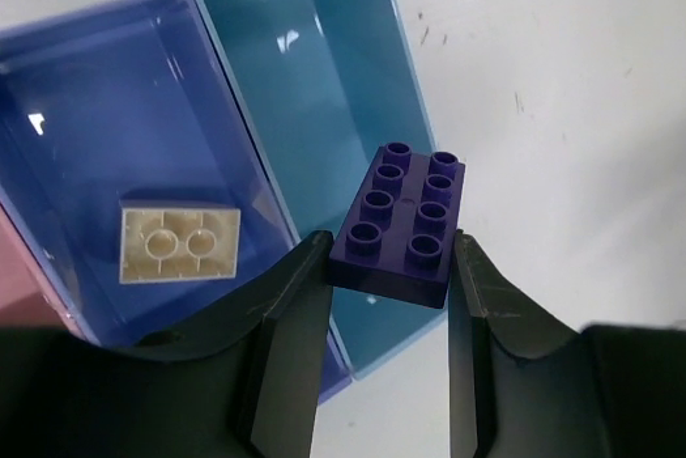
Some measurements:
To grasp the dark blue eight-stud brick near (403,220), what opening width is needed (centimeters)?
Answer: 3.1 cm
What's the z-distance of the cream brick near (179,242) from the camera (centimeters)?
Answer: 21.7 cm
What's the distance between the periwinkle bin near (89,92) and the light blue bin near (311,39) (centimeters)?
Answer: 10.2 cm
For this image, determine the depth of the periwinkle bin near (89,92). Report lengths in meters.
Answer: 0.209 m
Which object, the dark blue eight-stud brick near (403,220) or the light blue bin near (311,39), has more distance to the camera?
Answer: the light blue bin
